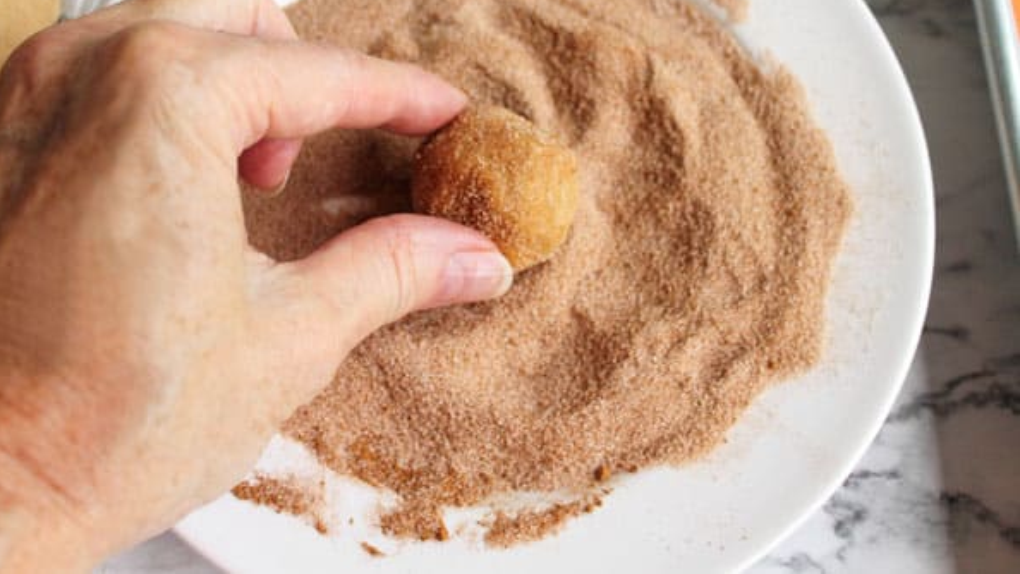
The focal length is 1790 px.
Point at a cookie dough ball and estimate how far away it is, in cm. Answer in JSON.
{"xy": [498, 183], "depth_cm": 35.3}
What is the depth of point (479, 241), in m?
0.35
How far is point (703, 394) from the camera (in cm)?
36.6
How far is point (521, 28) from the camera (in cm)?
39.3
